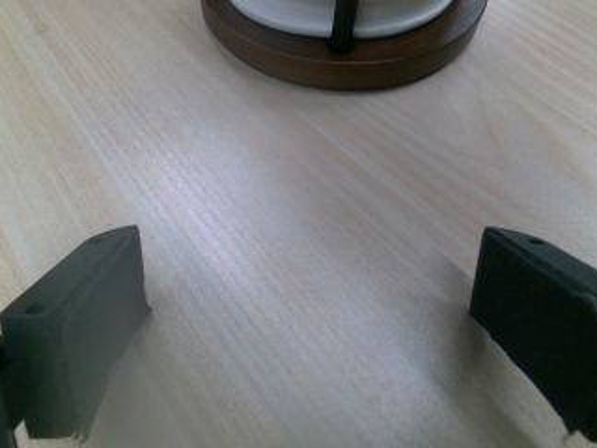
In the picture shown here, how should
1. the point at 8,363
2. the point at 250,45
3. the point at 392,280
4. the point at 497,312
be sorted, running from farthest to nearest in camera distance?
the point at 250,45 → the point at 392,280 → the point at 497,312 → the point at 8,363

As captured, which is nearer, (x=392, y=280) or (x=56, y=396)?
(x=56, y=396)

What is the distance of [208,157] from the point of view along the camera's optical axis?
0.12m

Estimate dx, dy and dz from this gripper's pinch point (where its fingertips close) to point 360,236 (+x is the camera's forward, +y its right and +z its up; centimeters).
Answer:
(0.0, 1.6, 0.3)

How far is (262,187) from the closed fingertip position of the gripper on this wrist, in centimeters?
2.2

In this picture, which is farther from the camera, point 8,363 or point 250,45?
point 250,45

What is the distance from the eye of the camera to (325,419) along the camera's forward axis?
0.09 metres

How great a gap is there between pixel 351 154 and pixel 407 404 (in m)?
0.07

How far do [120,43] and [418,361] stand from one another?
14.6cm

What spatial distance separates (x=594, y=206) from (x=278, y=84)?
10.2cm

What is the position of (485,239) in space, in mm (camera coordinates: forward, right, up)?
(85, 38, -3)

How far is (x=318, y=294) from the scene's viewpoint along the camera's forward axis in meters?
0.10

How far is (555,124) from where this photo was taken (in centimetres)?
13.6

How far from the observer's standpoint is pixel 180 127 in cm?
12.8

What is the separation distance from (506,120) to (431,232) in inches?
2.03

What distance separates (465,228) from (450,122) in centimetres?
3.9

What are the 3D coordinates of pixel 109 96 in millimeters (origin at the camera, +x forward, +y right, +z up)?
(133, -64, 43)

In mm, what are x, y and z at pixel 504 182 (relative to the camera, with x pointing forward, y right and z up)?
(124, 61, 12)

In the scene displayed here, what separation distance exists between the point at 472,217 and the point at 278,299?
6.0cm

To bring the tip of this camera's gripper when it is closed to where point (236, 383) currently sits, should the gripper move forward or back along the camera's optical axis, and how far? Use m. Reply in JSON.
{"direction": "back", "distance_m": 0.020}

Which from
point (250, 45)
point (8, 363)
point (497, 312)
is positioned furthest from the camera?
point (250, 45)

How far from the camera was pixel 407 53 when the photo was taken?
131 mm

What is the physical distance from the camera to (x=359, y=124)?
0.433 ft

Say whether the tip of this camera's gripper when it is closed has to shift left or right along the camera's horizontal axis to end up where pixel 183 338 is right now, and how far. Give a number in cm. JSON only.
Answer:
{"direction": "left", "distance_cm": 2.9}

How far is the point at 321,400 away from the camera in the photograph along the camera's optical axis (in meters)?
0.09

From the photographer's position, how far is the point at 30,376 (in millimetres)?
58
